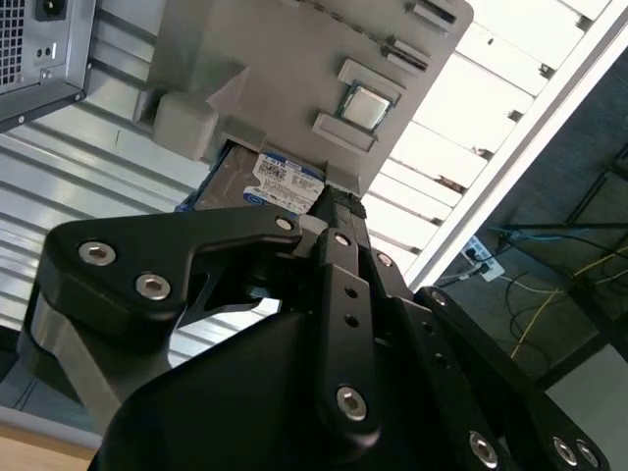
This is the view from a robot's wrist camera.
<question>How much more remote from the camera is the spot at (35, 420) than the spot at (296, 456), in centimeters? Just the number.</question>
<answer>84.6</answer>
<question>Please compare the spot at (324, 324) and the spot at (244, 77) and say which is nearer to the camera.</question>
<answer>spot at (324, 324)</answer>
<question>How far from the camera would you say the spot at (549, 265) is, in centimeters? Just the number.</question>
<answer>135.5</answer>
